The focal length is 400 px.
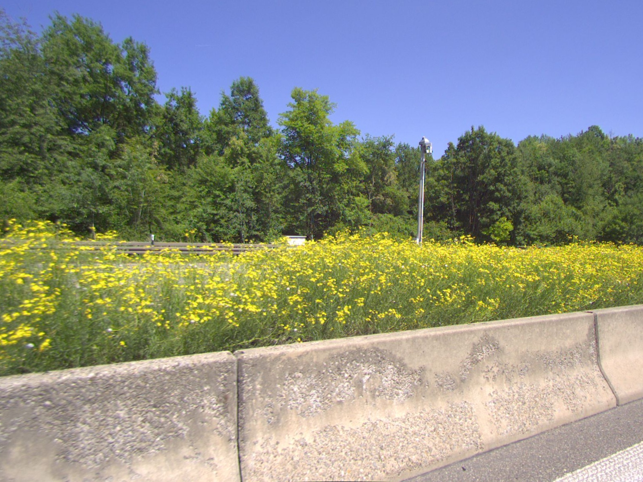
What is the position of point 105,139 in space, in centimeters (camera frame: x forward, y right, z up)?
(2920, -1532, 691)

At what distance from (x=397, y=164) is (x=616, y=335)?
250 ft

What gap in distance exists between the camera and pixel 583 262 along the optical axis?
440cm

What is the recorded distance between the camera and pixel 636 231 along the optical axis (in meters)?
55.6

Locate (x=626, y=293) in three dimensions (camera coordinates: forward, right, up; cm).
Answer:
(469, 379, -63)

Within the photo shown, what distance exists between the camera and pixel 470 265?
3637 millimetres

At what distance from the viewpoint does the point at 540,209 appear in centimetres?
3952

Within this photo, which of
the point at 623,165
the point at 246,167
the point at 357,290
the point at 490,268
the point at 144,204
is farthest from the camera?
the point at 623,165

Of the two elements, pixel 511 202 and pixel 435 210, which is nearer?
pixel 511 202

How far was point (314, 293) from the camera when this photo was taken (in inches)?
121

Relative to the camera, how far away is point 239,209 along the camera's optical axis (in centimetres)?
3273

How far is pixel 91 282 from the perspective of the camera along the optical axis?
2195 mm

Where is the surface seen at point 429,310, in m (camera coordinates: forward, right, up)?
(3.28, 0.91, -0.56)

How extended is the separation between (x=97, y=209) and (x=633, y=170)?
89677 millimetres

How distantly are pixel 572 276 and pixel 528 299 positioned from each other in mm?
598

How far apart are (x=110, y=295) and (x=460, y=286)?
9.35 ft

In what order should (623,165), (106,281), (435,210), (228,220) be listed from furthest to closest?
1. (623,165)
2. (435,210)
3. (228,220)
4. (106,281)

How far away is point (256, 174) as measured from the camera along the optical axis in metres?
31.2

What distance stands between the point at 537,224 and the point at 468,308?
38.0 metres

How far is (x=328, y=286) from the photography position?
2860 mm

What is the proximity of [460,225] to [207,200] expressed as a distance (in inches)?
906

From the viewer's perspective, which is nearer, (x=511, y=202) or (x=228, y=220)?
(x=228, y=220)

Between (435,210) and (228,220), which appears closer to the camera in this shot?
(228,220)
